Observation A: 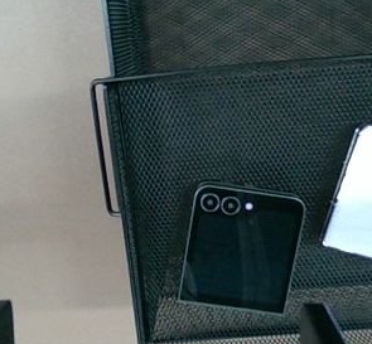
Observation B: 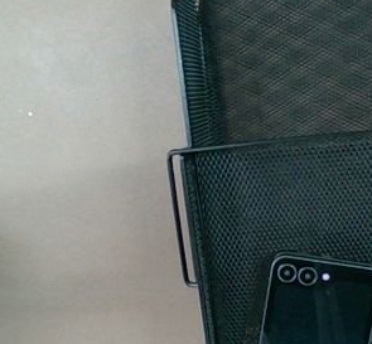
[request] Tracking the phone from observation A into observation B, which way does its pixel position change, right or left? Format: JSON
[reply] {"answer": "right"}
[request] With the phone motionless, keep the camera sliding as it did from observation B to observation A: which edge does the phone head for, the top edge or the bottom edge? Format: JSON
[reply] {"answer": "the top edge"}
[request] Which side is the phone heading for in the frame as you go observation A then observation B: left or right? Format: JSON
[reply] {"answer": "right"}
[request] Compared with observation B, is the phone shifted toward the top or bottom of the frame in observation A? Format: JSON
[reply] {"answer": "top"}
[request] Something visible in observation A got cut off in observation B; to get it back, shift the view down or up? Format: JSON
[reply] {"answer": "down"}
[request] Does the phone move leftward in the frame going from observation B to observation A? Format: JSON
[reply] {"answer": "yes"}
